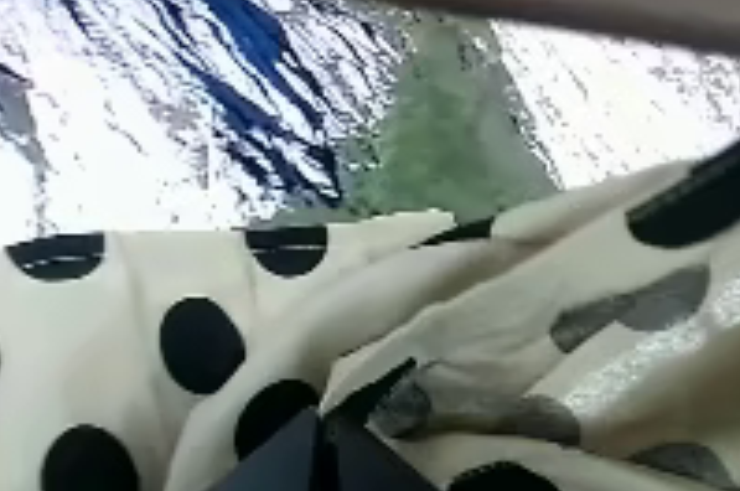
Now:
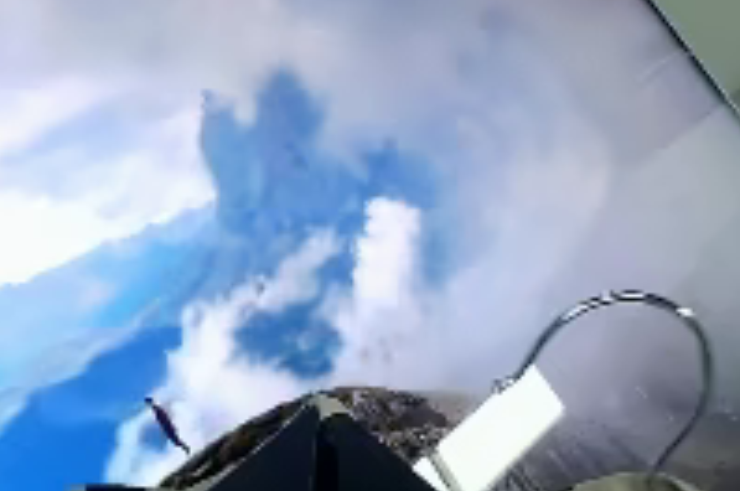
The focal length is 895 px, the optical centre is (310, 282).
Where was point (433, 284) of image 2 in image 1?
out of view
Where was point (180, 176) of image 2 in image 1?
out of view
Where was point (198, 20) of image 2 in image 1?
out of view
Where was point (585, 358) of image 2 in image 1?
out of view
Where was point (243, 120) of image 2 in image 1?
out of view
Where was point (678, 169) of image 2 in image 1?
out of view
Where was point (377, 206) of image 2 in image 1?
out of view
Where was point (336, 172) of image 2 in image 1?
out of view
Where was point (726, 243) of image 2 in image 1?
out of view
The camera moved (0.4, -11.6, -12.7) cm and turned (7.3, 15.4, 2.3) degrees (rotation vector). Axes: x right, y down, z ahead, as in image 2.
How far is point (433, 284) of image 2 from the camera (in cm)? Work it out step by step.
In image 1: out of view, so can't triangulate
Depth by eye ≈ 60.7 cm
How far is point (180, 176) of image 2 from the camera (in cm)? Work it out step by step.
In image 1: out of view, so can't triangulate
Depth by eye ≈ 53.9 cm
